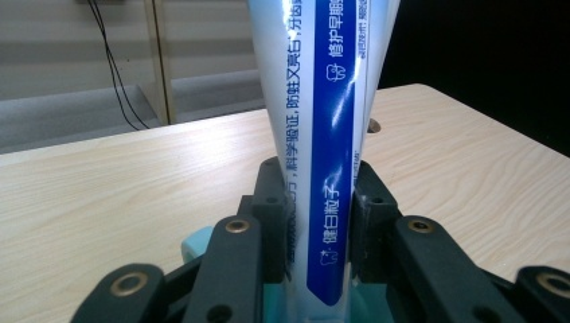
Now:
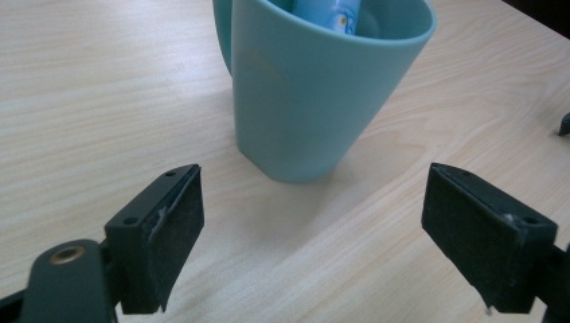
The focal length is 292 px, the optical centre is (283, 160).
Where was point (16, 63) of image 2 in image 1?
out of view
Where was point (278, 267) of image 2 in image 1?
out of view
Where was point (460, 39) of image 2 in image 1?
[481, 198]
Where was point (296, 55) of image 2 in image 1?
out of view
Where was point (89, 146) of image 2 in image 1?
out of view
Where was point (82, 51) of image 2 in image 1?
[61, 295]
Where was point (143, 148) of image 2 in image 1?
out of view
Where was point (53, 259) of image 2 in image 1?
on the gripper
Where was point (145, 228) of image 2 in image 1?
on the gripper
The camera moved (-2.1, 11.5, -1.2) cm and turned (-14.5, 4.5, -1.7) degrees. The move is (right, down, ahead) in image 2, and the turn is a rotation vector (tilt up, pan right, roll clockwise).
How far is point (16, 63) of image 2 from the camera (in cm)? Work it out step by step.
In image 1: out of view, so can't triangulate
Estimated depth ≈ 19.0 cm
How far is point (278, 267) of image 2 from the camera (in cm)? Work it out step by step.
In image 1: out of view, so can't triangulate
Estimated depth ≈ 14.6 cm
